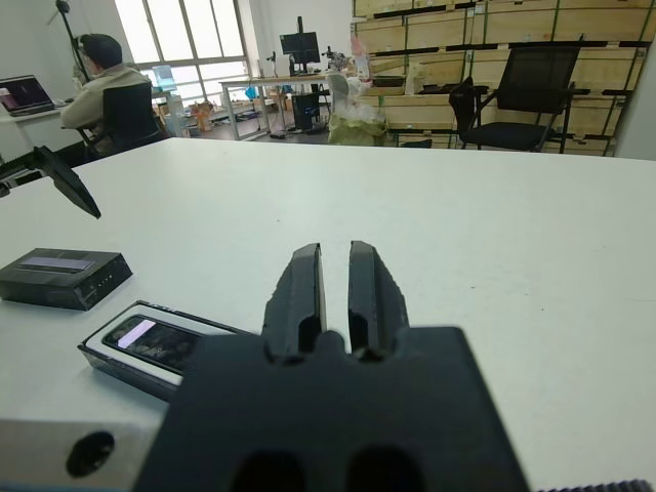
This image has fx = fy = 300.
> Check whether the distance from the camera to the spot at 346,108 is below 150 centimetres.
No.
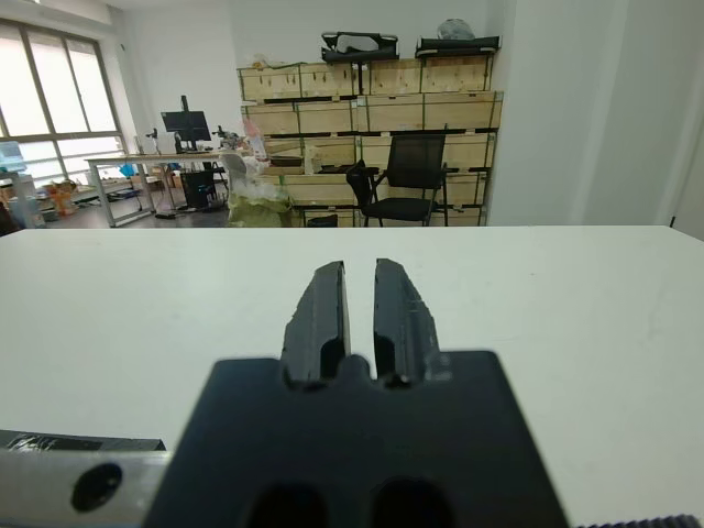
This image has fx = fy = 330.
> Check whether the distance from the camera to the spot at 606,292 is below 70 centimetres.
Yes.
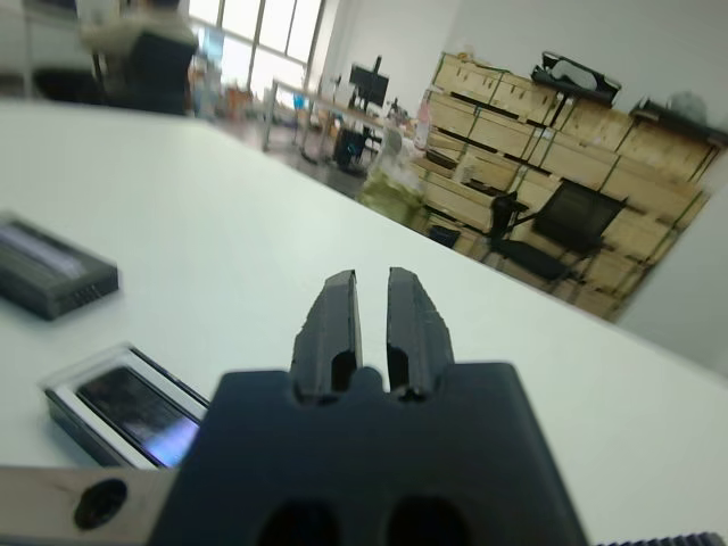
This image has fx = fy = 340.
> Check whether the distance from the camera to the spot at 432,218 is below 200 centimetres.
No.
